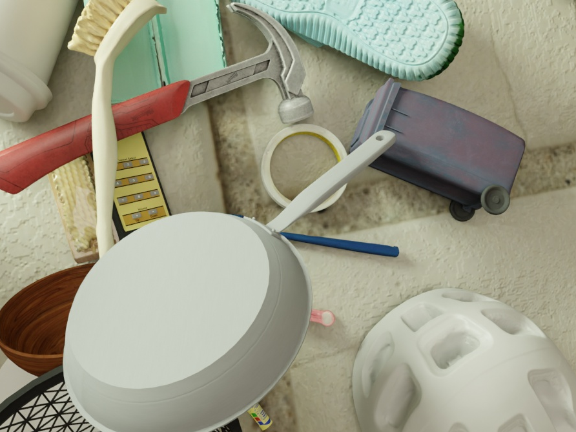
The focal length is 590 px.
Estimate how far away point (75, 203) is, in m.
0.564
